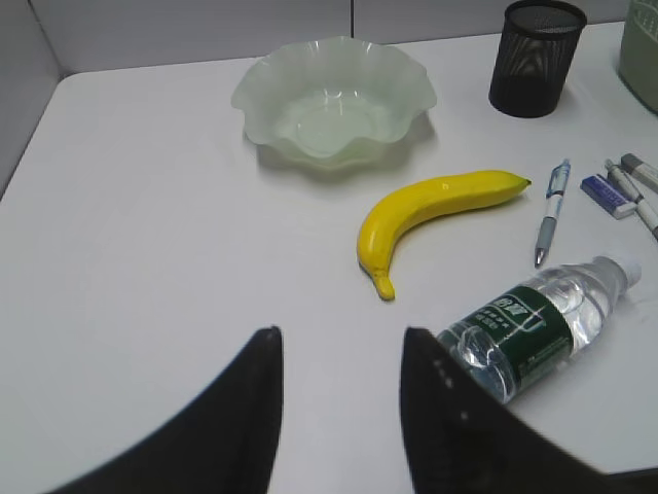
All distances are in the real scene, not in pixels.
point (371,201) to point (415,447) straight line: 16 inches
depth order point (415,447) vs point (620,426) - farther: point (620,426)
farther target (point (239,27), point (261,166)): point (239,27)
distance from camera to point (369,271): 17 inches
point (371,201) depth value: 19 inches
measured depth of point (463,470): 3 inches
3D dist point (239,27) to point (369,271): 16 inches
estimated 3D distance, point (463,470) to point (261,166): 19 inches
